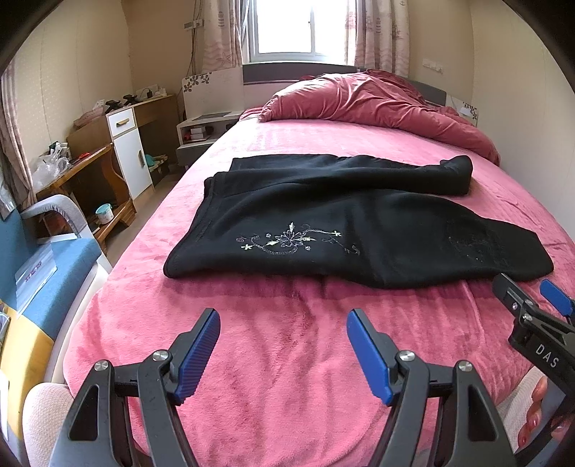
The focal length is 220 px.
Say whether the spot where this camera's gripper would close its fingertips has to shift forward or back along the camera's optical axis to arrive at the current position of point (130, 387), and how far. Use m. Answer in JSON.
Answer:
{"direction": "back", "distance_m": 0.072}

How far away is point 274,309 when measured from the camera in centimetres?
26.3

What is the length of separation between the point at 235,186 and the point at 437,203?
0.410m

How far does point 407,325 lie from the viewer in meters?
0.240

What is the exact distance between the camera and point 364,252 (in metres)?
0.300

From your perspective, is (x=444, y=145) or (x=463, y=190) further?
(x=444, y=145)

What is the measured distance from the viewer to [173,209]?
0.421m

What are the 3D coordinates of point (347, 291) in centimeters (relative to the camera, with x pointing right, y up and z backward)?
(8.5, -5.1, -28.1)

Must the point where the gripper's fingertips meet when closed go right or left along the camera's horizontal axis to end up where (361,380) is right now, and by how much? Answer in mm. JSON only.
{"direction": "right", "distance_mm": 84}

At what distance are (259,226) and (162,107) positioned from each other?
7.016 feet

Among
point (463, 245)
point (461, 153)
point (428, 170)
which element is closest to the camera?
point (463, 245)

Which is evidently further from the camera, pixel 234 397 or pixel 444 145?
pixel 444 145

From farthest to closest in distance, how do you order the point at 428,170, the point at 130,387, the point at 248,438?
the point at 428,170 > the point at 248,438 > the point at 130,387

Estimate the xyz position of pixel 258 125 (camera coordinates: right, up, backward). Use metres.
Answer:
(-0.119, 0.627, -0.964)

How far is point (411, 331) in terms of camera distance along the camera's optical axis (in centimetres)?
23.3

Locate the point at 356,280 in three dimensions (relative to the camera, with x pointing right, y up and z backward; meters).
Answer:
(0.096, -0.037, -0.281)

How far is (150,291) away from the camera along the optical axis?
0.268m

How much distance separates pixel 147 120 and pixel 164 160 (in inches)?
17.05

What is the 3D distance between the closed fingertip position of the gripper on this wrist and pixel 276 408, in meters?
0.130

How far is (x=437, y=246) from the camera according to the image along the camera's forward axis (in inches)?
11.99

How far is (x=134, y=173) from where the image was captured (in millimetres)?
1247

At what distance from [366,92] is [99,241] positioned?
5.801ft

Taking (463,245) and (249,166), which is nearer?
(463,245)

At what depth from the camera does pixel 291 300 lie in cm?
27.2

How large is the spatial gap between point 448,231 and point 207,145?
5.616 ft

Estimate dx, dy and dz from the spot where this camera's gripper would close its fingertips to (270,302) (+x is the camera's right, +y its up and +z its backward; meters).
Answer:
(-0.016, -0.026, -0.139)
